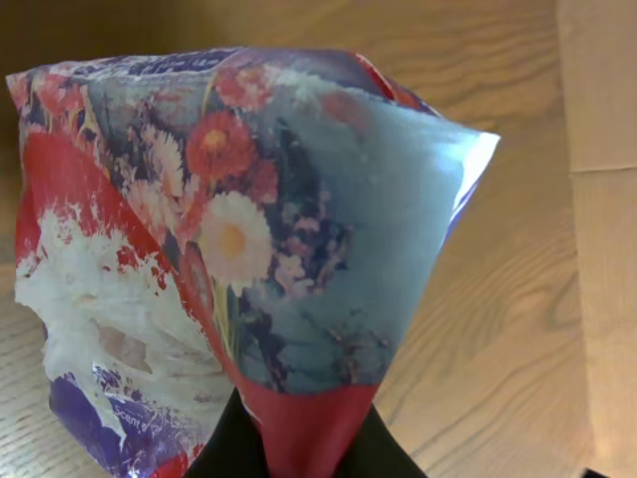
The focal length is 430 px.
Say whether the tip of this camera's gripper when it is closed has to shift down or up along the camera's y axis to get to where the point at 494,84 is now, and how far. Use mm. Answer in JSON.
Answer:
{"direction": "up", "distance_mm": 173}

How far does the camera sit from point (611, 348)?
1.766ft

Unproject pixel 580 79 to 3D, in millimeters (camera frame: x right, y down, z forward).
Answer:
(283, -173, 483)

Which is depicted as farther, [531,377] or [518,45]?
[531,377]

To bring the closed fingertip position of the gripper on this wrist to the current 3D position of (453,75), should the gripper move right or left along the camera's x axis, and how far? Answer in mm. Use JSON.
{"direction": "right", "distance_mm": 115}

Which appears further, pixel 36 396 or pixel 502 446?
pixel 502 446

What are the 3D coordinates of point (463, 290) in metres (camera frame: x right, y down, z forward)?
(0.122, 0.043, 0.374)

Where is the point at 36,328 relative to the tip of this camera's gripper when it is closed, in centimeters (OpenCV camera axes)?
(-11.2, 0.3, 7.8)

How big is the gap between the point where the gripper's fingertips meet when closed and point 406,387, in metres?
0.259

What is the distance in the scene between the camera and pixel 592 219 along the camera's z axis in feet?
1.697

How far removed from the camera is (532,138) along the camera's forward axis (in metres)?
0.442

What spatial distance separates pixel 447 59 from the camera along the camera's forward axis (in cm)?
34.9

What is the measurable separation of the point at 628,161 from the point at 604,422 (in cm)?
32.3

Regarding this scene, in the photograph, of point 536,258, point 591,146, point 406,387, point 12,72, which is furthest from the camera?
point 591,146

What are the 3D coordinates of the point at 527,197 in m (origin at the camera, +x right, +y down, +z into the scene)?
(0.206, -0.041, 0.439)

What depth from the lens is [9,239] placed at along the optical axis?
0.166m

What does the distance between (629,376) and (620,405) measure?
42mm

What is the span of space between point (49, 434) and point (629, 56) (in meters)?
0.570

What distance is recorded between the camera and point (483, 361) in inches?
15.66

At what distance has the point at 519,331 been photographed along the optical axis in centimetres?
43.9

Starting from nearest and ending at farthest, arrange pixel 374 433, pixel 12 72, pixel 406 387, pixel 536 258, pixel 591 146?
pixel 374 433, pixel 12 72, pixel 406 387, pixel 536 258, pixel 591 146

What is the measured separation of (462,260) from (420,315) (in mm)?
68

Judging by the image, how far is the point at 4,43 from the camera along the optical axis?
0.162 meters

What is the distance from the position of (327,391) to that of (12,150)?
17.2cm

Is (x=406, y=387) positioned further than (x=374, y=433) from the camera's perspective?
Yes

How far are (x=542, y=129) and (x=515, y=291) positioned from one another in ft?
0.556

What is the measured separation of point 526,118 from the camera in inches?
17.03
